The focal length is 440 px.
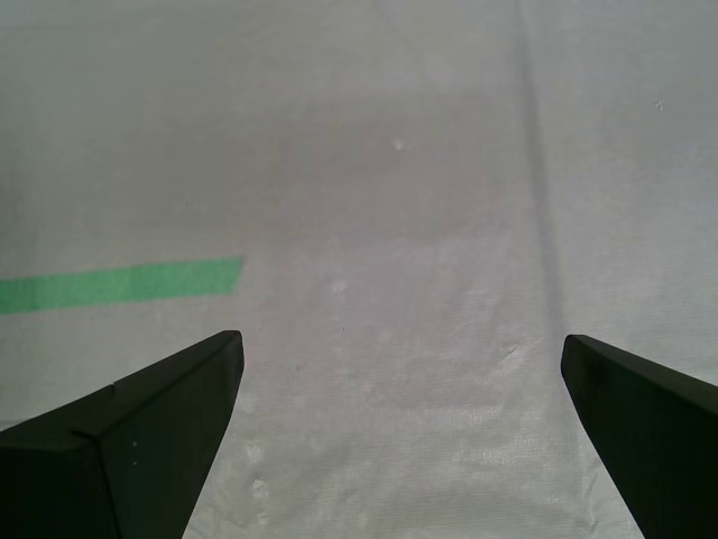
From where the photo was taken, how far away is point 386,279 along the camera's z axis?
0.755 feet

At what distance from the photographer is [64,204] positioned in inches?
9.44

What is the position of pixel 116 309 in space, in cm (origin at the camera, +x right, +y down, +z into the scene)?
(-13.7, 2.0, 23.5)

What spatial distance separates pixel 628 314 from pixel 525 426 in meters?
0.079

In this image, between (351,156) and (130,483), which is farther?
(351,156)

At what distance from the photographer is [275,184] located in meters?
0.236

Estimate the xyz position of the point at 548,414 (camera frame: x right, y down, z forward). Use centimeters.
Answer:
(9.3, 7.3, 22.2)

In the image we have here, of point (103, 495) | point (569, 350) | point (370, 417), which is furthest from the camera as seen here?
point (370, 417)

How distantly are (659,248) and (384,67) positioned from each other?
176mm

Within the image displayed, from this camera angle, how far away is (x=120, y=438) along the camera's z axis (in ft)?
0.200

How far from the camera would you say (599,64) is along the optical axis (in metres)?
0.233

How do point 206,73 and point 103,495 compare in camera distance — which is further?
point 206,73

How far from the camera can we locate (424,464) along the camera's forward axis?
22.1 cm

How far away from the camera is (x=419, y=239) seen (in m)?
0.231

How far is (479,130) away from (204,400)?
20.2 centimetres

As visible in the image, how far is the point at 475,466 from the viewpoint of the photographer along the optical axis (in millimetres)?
220

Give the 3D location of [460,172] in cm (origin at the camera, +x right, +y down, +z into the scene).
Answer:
(5.0, -5.4, 23.2)

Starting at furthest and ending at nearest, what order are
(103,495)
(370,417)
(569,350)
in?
(370,417) → (569,350) → (103,495)

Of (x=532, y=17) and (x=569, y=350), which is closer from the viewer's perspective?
(x=569, y=350)

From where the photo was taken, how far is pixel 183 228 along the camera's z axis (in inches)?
9.30

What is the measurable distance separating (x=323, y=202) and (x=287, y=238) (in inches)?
1.08

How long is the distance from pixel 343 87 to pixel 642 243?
180 millimetres
